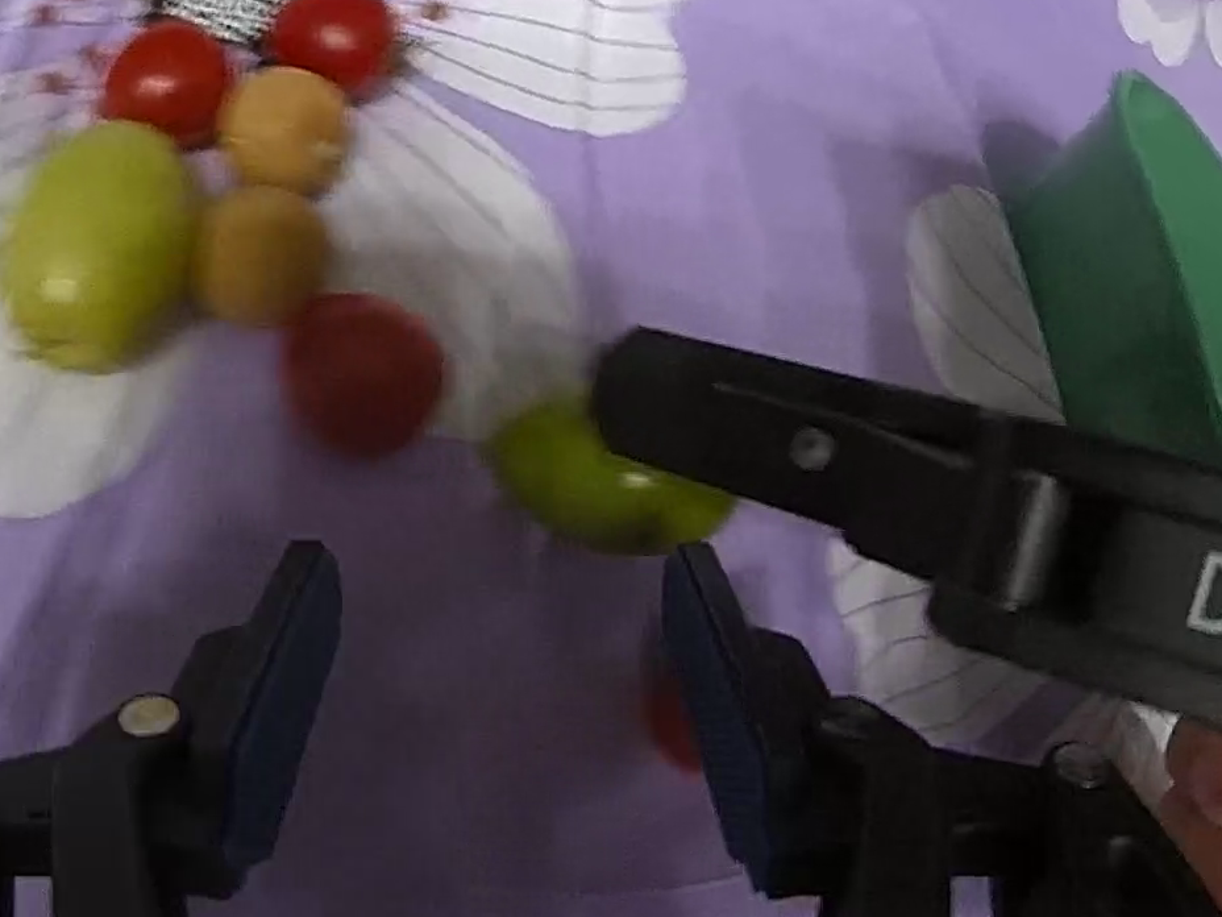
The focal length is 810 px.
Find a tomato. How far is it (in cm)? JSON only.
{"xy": [361, 357], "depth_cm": 12.9}
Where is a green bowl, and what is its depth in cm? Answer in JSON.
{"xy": [1166, 303], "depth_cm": 14.7}
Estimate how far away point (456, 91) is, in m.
0.187
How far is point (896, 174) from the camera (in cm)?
20.6
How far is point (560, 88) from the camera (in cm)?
19.5
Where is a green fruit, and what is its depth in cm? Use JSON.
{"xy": [104, 220], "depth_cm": 11.3}
